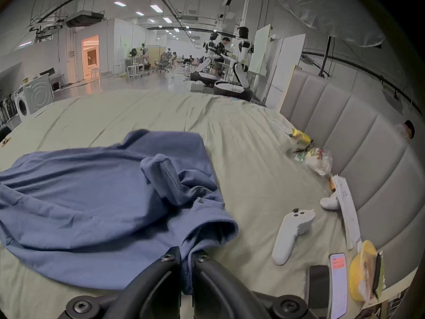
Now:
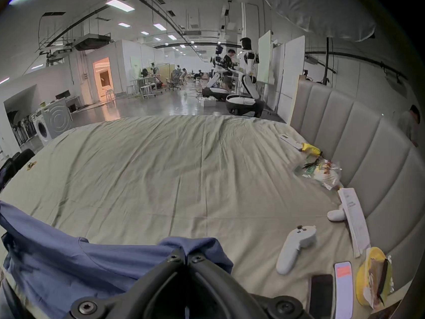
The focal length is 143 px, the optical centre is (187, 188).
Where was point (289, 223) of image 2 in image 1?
[282, 205]
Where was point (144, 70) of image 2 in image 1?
[134, 50]
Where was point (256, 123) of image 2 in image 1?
[245, 105]
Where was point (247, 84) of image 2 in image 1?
[238, 72]
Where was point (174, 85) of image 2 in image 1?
[162, 67]
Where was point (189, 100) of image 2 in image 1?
[176, 83]
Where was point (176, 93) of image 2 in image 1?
[163, 75]
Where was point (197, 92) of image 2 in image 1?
[185, 76]
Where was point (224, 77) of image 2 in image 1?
[215, 64]
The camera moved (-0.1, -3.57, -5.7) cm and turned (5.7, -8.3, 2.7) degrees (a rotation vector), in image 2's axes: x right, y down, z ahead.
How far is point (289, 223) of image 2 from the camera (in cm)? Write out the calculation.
Same point in image 1: (282, 205)
Lens distortion: too large to triangulate
Depth ≈ 28.5 cm
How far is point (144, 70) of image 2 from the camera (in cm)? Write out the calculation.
Same point in image 1: (134, 50)
Lens distortion: too large to triangulate
Depth ≈ 454.1 cm
